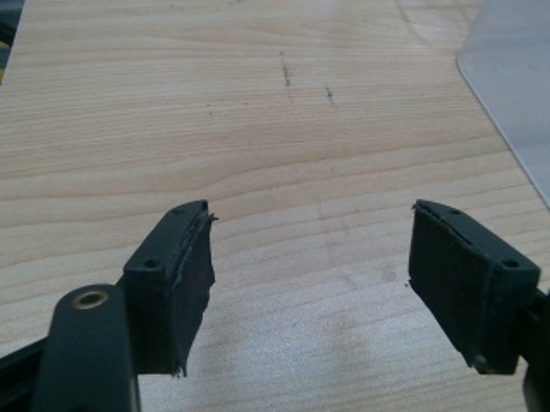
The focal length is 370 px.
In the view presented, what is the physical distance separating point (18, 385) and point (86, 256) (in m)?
0.093

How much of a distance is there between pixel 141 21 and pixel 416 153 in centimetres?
18.5

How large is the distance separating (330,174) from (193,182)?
2.51 inches

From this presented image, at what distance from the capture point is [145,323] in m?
0.070

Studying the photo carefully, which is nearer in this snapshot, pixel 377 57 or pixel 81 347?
pixel 81 347

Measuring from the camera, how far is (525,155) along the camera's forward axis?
0.185 meters

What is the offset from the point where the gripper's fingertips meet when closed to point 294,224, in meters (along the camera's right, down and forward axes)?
(0.000, 0.000, 0.047)

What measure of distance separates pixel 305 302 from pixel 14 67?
0.662 ft

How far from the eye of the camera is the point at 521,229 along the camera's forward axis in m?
0.164

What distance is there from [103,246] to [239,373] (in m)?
0.074

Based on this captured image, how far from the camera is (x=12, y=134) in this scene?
178mm

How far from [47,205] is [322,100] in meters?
0.143

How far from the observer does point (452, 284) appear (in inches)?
3.28

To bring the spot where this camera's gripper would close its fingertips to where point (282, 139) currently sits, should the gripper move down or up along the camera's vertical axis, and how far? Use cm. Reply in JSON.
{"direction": "up", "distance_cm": 4.0}

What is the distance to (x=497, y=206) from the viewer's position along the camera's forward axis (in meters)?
0.170

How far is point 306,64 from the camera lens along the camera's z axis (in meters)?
0.218

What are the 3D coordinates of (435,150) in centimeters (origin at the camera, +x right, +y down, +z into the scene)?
(8.0, -2.8, 18.7)

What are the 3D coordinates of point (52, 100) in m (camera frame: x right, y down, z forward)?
(-0.116, -0.055, 0.192)

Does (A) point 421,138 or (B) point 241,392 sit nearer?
(B) point 241,392

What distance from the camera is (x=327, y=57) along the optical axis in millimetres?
222

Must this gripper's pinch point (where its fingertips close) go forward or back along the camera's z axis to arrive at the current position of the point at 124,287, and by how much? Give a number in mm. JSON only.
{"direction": "back", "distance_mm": 44}

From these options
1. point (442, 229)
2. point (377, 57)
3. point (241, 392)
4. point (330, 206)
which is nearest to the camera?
point (442, 229)

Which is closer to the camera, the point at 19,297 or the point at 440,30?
the point at 19,297

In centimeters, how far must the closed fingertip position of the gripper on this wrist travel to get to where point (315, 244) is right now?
4.4

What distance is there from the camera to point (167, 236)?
0.265 ft

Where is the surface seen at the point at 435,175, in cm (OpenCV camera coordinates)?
(7.7, -1.4, 17.8)

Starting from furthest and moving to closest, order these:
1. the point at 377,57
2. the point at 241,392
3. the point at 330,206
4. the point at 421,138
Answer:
the point at 377,57
the point at 421,138
the point at 330,206
the point at 241,392
